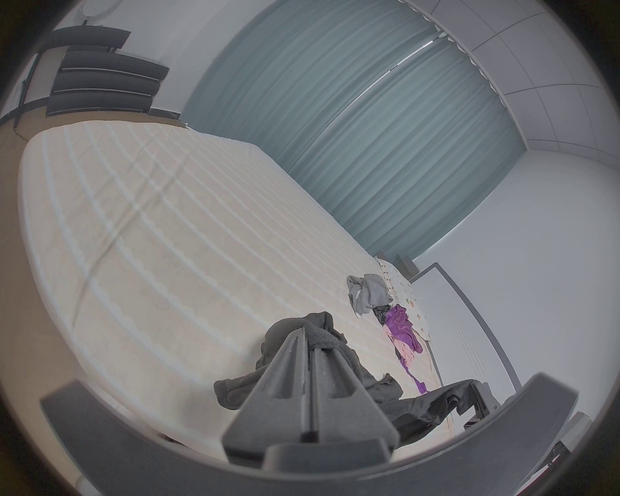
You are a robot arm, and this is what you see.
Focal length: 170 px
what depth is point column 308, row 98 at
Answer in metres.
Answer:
1.245 m.
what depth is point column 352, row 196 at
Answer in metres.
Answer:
1.596 m.
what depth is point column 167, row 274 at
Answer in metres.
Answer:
0.226 m.
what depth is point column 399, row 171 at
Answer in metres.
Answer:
1.410 m.
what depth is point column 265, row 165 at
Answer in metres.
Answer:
1.034 m.
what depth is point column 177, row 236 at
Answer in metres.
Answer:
0.284 m.
